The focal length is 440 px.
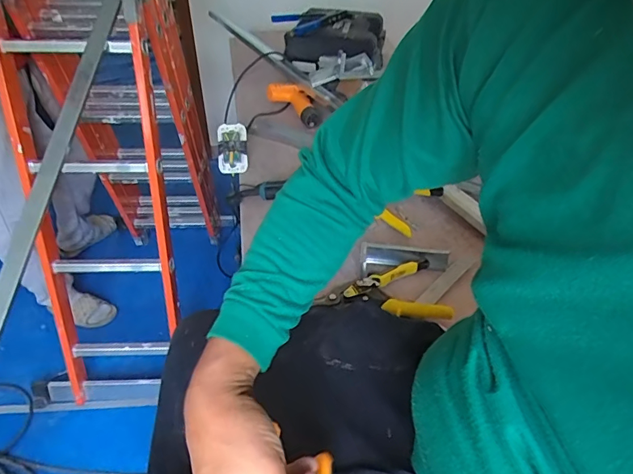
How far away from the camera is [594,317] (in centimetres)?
22.6

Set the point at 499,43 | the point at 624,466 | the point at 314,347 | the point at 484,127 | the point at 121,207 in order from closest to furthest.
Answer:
the point at 624,466 → the point at 499,43 → the point at 484,127 → the point at 314,347 → the point at 121,207

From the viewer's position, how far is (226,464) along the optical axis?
0.309m

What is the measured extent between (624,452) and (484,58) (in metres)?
0.215

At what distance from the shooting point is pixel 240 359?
0.356 metres

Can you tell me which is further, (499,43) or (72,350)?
(72,350)

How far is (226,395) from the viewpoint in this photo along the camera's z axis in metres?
0.332

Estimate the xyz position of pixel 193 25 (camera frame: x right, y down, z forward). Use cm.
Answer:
(-38.3, -65.6, 137.0)

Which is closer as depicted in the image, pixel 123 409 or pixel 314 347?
pixel 314 347

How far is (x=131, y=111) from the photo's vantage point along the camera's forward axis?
126.4 cm

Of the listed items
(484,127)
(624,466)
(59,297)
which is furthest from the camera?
(59,297)

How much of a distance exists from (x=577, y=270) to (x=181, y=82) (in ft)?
3.709

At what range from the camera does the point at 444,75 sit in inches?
11.23

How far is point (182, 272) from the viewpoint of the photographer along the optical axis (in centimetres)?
173.3

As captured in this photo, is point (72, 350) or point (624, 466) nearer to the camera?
point (624, 466)

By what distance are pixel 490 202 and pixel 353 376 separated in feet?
0.855

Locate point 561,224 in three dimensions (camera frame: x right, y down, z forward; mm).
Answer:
(132, -7, 237)

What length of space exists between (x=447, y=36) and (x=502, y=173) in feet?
0.297

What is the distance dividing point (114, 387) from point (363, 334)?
1.044m

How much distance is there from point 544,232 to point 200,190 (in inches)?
55.70

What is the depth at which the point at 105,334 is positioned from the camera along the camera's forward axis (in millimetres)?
1533

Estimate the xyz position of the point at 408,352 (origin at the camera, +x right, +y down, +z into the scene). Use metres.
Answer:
(0.105, 0.132, 0.502)

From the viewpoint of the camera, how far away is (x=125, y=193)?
169.0cm
